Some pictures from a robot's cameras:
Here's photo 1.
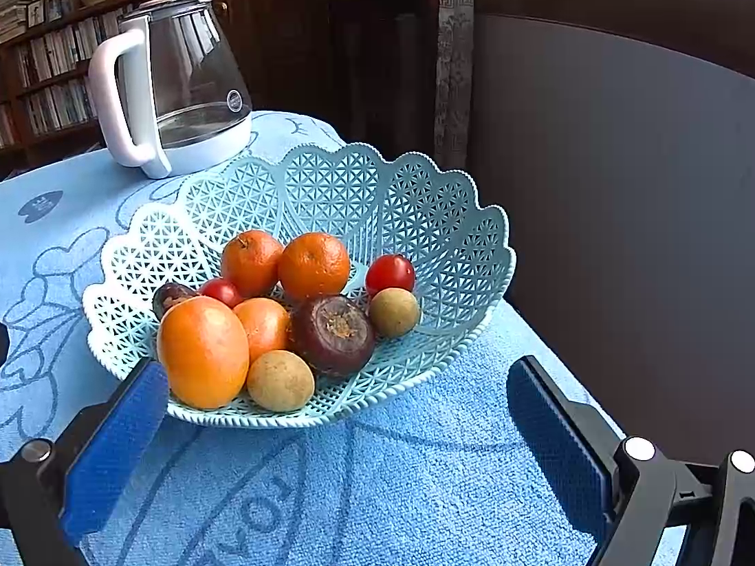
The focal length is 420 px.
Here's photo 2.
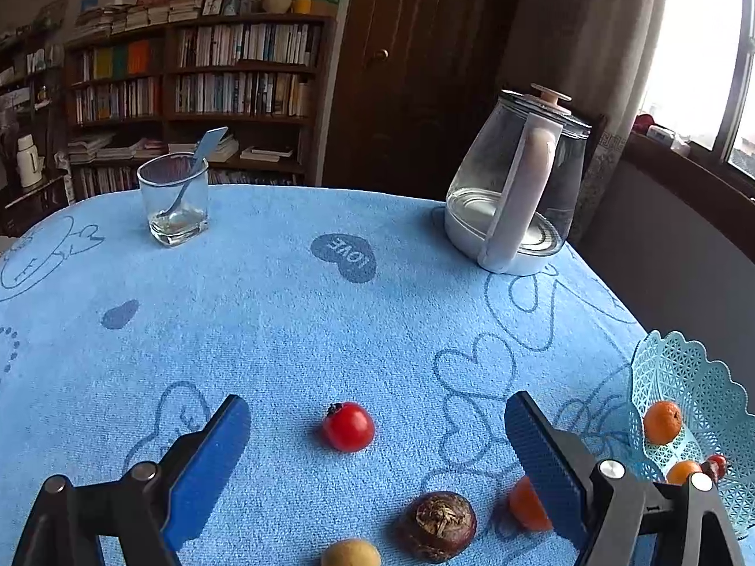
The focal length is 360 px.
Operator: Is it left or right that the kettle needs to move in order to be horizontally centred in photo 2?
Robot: left
